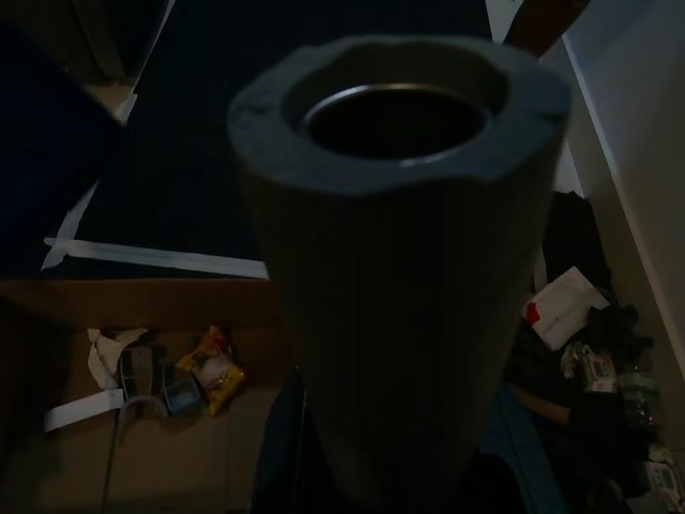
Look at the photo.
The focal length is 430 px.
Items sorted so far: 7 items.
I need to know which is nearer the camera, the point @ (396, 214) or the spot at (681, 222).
point @ (396, 214)

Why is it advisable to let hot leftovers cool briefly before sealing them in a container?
Doing so reduces the steam trapped inside, which would otherwise condense and make the food soggy.

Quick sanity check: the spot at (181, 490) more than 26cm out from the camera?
yes

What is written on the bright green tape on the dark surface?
The tape is whitish, not bright green.

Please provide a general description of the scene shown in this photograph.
The photograph shows a dimly lit indoor space dominated by a thick, dark cylindrical object with a hollow opening at its top. Behind it is a dark surface marked with strips of pale tape, and a cardboard box holding a few small items lies at the lower left. Assorted clutter is gathered along the wall on the right.

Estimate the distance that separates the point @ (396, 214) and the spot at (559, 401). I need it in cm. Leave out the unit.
84.8

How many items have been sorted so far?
7 items.

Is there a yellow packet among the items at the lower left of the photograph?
Yes, a yellow packet is visible there.

